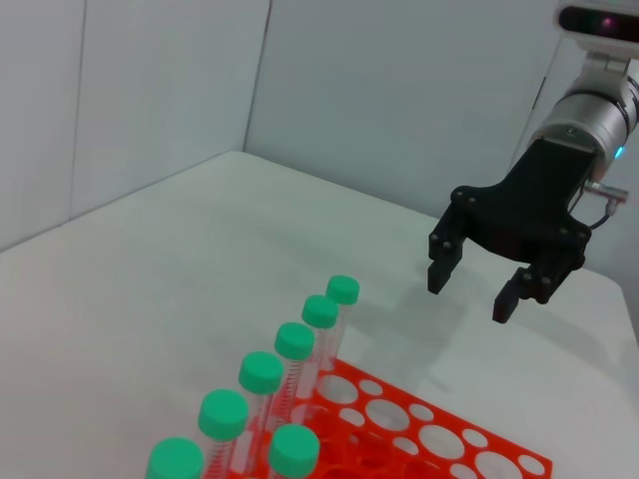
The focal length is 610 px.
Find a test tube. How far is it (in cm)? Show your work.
Location: (223, 418)
Endpoints: (198, 434), (241, 434)
Size in pixels = 241 - 198 = 43 px
Actual size ≈ 1.8 cm
Distance = focal length · actual size / size in pixels = 610 · 1.8 / 43 = 25.5 cm
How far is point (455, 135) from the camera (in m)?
0.83
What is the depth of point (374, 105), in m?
0.85
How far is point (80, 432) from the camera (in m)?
0.38
